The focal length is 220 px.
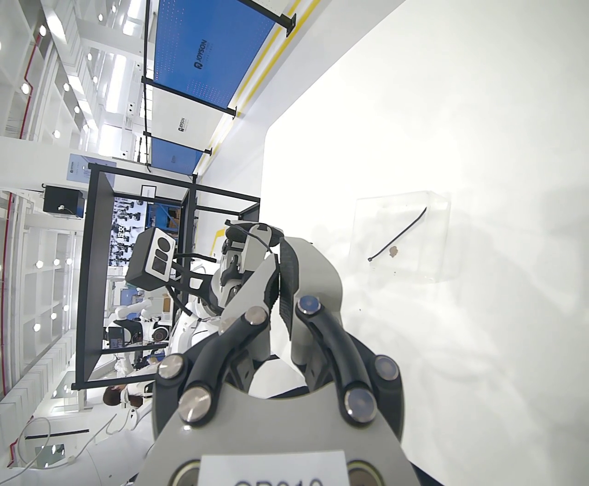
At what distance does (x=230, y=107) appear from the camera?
302.7cm

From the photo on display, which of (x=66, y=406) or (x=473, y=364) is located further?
(x=66, y=406)

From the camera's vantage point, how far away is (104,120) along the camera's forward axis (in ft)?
13.416

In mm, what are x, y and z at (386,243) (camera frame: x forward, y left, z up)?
(294, -139, 11)

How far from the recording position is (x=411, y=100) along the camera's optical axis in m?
0.271

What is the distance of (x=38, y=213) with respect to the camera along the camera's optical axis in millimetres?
3418

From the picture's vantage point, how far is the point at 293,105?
1.763 ft

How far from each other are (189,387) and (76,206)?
4.260 metres

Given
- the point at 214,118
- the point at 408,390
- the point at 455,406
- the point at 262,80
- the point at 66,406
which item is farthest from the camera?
the point at 66,406

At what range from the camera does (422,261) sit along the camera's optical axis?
253 millimetres

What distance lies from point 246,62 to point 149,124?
7.217ft

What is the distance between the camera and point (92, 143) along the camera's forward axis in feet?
13.236

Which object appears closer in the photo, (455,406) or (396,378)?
(396,378)

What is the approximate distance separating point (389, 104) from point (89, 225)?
934 mm

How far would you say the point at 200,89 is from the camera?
2.657 metres

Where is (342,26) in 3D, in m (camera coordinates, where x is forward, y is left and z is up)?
(1.304, -0.397, 1.517)

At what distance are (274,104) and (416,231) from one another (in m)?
2.305

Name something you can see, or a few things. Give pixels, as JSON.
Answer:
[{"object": "clear square sheet", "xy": [433, 258]}]
